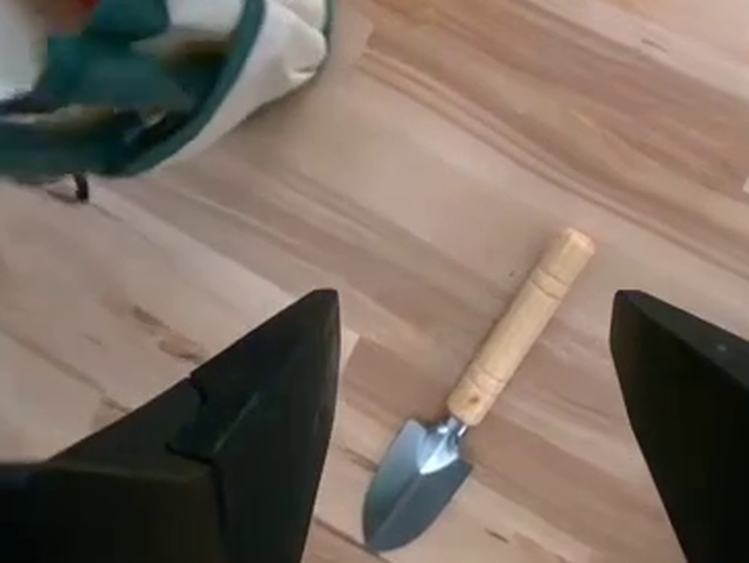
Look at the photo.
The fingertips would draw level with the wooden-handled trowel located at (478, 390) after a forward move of 13.5 cm.
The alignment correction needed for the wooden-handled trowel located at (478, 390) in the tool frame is 1.1 cm right and 11.5 cm down.
